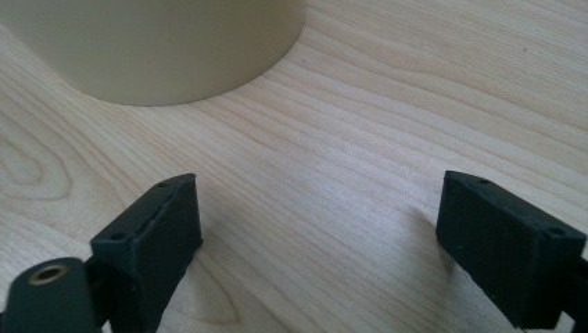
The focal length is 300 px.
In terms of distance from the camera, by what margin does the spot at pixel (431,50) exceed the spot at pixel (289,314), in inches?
2.1 inches.

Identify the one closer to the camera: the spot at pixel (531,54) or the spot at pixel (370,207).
The spot at pixel (370,207).

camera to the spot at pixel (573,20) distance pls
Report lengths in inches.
6.1 inches.

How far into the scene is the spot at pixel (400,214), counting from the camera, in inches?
4.1 inches.

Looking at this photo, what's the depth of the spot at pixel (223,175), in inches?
4.4 inches.

